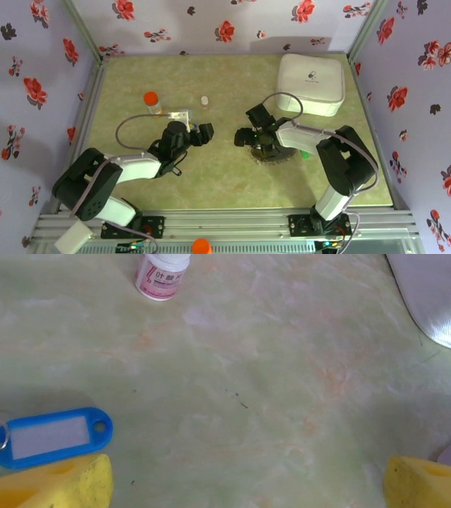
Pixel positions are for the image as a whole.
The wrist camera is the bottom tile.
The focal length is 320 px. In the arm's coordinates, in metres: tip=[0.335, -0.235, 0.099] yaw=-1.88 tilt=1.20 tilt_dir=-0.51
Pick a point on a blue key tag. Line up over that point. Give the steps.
Blue key tag: pixel (51, 437)
Where the gripper would land: (166, 503)
Gap right in the picture: about -0.059 m
Gap up in the picture: about 0.019 m
Picture right, in the arm's axes = (cos(yaw), sin(yaw)) = (cos(-1.88), sin(-1.88)) = (-0.304, -0.953)
Picture up, in the arm's axes = (-sin(yaw), cos(yaw)) = (0.953, -0.304)
Move = gap right * picture right + gap up * picture up = -0.059 * (-0.304, -0.953) + 0.019 * (0.953, -0.304) = (0.036, 0.050) m
New position = tip + move = (0.335, -0.235) + (0.036, 0.050) = (0.371, -0.185) m
Distance to move = sqrt(0.036^2 + 0.050^2) = 0.062 m
Lined up before the move (within 0.02 m)? 0.062 >= 0.02, so no
